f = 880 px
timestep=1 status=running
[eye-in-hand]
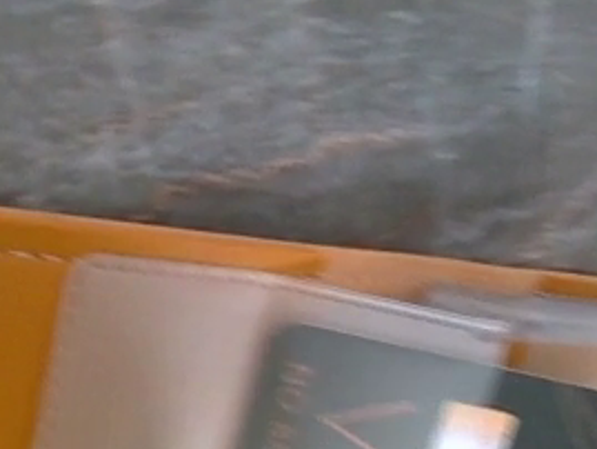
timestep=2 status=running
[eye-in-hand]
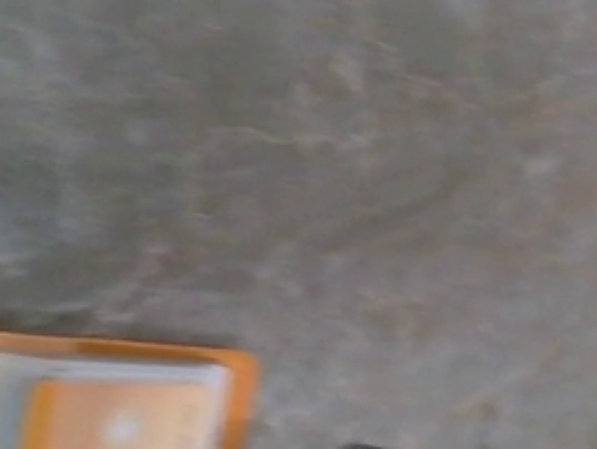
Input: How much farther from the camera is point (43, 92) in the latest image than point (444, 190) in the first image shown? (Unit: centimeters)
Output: 5.8
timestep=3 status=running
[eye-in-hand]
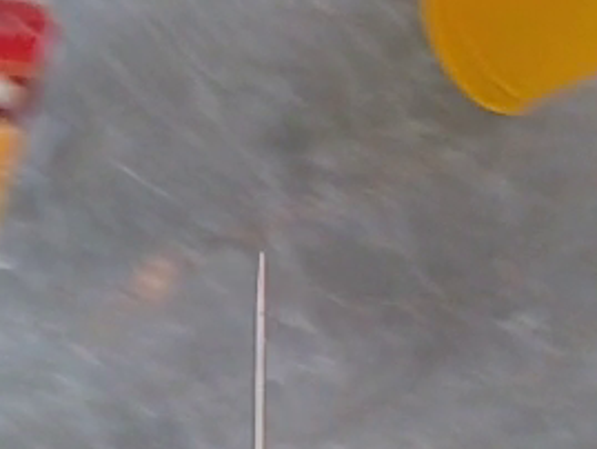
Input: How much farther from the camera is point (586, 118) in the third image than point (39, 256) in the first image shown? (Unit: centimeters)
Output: 43.1
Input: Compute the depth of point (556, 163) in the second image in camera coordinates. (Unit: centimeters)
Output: 37.7
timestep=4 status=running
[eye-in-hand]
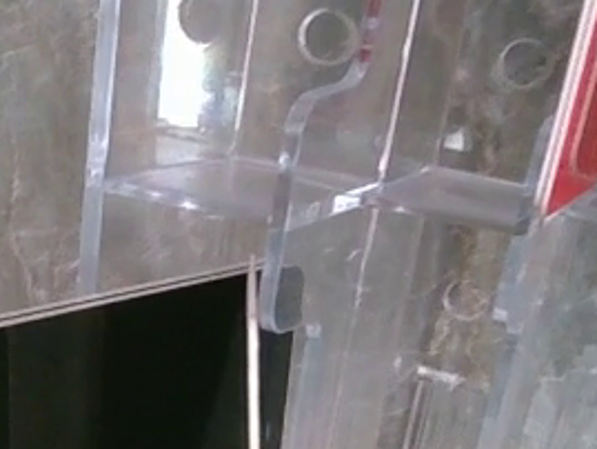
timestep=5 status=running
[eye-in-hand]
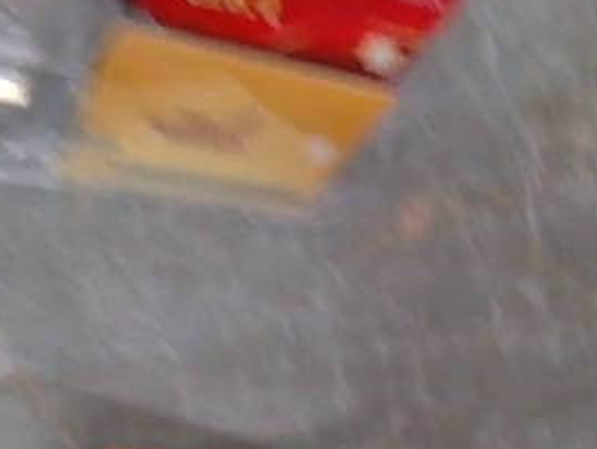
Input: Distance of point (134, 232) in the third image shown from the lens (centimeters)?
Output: 32.0
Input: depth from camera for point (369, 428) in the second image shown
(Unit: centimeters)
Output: 29.0
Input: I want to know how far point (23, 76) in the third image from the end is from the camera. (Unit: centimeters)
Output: 24.9
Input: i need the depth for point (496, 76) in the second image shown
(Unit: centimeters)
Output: 32.3
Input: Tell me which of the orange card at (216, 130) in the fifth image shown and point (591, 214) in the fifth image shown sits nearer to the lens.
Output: orange card at (216, 130) in the fifth image shown
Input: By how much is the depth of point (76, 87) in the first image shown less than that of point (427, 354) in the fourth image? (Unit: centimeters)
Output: 10.8
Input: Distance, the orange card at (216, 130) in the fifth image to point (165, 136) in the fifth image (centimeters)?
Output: 1.4
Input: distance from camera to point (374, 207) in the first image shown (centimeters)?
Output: 11.0
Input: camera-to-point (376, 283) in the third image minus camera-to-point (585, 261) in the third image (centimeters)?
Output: -9.7
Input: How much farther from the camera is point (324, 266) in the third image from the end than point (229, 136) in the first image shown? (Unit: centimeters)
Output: 27.6
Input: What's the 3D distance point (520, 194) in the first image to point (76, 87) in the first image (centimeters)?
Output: 6.6
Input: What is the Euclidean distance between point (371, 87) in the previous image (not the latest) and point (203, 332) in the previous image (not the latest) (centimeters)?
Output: 9.5
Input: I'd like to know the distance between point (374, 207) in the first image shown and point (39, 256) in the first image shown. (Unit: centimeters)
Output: 4.3
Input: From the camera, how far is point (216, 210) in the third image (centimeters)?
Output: 34.5
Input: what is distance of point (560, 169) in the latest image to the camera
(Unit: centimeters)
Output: 36.9
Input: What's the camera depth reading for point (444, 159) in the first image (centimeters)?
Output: 11.5
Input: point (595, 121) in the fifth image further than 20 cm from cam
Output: Yes.
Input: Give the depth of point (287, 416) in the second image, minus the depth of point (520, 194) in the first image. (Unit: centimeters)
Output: 12.7
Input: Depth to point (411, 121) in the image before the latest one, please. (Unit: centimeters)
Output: 18.5
